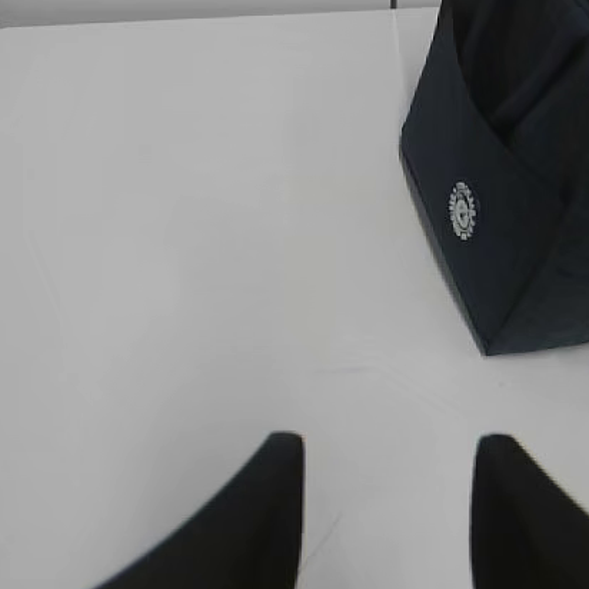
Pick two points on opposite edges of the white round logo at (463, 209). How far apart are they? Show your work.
Actual size ≈ 3.1 cm
Endpoints: (463, 182), (463, 239)
Size in pixels = 239 - 182 = 57 px
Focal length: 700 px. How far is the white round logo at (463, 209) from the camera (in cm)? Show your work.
Distance = focal length × actual size / size in pixels = 700 × 3.1 / 57 = 38.1 cm
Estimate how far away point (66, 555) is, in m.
0.305
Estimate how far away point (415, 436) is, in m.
0.346
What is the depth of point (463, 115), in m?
0.373
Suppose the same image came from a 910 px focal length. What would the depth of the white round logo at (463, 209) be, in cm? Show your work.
Distance = focal length × actual size / size in pixels = 910 × 3.1 / 57 = 49.5 cm
